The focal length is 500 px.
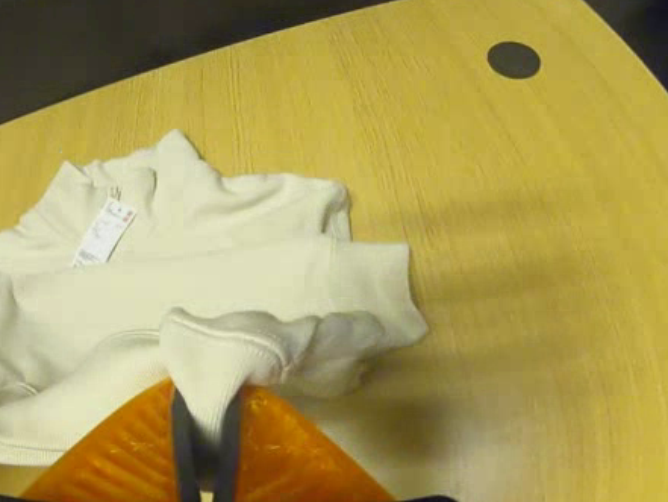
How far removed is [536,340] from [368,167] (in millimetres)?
226

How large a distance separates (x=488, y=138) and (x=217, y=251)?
273 mm

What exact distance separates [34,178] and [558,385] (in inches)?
23.46

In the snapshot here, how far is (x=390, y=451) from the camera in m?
0.327

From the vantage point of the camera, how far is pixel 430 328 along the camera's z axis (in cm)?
36.2

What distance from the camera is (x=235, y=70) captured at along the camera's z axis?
1.734 ft

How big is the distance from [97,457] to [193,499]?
26mm

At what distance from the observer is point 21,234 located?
1.478 ft

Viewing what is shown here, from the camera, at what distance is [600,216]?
369 millimetres

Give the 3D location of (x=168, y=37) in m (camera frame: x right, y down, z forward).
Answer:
(-0.196, -0.300, 0.522)

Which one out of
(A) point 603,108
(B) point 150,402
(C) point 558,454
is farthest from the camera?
(A) point 603,108

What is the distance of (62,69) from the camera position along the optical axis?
51.3cm

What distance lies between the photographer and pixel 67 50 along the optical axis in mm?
489

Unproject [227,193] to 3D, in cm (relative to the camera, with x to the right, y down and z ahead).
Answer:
(-9.7, -6.0, 43.8)

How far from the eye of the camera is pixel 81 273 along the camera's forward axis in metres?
0.414

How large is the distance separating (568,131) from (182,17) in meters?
0.460

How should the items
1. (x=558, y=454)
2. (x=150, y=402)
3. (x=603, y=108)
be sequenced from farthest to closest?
(x=603, y=108), (x=558, y=454), (x=150, y=402)

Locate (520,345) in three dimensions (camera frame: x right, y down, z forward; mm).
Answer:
(142, 82, 342)

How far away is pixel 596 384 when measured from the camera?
316 mm

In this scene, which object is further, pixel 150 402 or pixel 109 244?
pixel 109 244

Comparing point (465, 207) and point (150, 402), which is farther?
point (465, 207)

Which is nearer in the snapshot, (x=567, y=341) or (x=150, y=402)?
(x=150, y=402)

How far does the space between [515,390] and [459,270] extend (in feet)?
0.378
